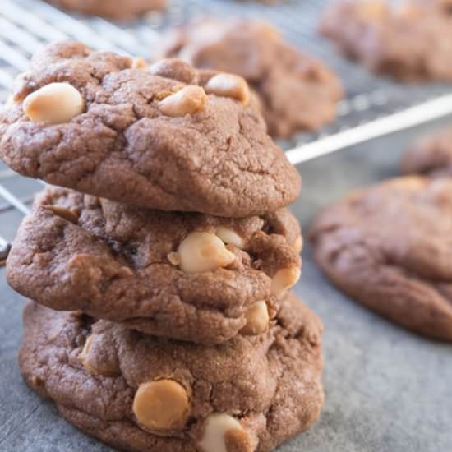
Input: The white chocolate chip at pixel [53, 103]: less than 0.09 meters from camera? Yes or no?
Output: no
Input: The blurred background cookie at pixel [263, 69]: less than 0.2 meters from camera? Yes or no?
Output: no
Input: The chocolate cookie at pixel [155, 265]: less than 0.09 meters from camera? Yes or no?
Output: no
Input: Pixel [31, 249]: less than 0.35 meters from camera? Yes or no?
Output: yes
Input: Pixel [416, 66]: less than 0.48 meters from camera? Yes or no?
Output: yes
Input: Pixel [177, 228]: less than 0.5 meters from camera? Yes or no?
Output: yes
